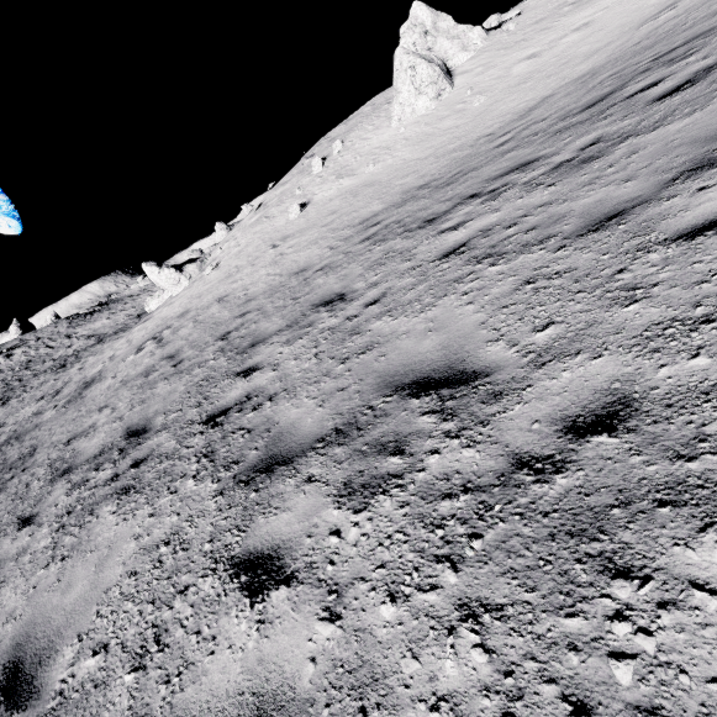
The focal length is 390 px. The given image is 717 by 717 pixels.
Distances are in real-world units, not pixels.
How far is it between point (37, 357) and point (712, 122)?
44.9m

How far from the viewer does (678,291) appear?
257 centimetres

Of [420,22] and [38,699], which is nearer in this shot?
[38,699]

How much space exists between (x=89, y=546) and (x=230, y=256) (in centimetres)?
1589

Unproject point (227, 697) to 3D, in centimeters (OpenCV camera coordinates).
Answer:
(-68, 177, 202)

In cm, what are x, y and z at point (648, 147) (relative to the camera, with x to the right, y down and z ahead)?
(350, -254, 478)

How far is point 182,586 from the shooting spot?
9.66 ft

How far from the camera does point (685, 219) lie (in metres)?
3.16

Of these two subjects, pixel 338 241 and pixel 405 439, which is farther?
pixel 338 241

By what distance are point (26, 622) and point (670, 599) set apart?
204 inches

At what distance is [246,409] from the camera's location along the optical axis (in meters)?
5.23

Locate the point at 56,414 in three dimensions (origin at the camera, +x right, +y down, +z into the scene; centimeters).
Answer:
(-1009, 187, 1333)

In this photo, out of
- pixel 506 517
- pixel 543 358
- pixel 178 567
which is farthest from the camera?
pixel 178 567

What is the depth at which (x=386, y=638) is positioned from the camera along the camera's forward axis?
1827mm

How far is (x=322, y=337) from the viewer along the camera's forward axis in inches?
233

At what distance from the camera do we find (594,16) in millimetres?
13736

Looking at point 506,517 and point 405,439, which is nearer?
point 506,517

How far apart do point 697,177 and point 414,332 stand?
9.54 ft

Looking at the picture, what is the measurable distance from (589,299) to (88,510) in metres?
6.32

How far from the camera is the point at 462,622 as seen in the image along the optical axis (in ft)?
5.59

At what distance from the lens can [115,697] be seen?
2431mm

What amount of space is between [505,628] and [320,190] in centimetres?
1802

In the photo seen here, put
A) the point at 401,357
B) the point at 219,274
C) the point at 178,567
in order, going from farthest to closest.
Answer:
the point at 219,274
the point at 401,357
the point at 178,567
